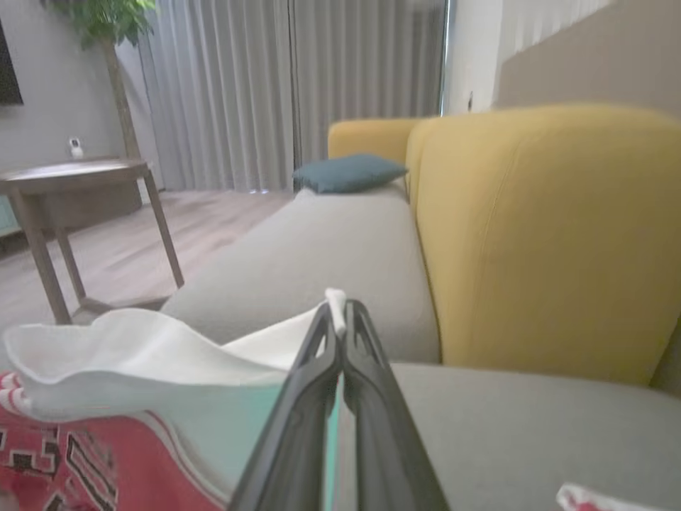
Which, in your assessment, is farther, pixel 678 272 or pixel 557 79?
pixel 557 79

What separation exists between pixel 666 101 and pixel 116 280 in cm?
198.6

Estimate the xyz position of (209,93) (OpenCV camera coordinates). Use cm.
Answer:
(-134.7, -166.5, 369.2)

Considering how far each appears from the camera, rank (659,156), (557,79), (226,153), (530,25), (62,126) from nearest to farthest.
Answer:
(659,156) → (557,79) → (530,25) → (62,126) → (226,153)

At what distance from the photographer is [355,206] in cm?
139.0

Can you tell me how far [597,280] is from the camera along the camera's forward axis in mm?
454

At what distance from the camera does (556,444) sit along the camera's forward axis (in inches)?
12.61

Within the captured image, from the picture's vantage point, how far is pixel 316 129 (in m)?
3.666

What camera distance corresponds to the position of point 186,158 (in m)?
3.948

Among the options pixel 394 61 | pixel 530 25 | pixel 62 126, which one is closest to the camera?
pixel 530 25

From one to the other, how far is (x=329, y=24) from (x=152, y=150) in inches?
86.62

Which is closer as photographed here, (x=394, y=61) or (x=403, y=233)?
(x=403, y=233)

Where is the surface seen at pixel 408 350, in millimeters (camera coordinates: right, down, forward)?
(121, 168, 607)

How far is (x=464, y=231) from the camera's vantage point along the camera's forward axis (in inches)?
21.17

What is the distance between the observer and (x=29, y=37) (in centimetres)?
245.4

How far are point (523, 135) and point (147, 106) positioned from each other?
428.9 cm

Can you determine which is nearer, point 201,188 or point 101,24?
point 101,24

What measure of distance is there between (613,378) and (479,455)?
340 mm

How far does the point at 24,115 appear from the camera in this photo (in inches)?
96.10

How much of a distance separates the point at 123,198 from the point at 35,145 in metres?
2.168

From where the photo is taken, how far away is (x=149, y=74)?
12.191 feet

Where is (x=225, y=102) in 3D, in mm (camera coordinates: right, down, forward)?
(-1181, -1572, 3700)

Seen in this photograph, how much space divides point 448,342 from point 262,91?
363.3cm
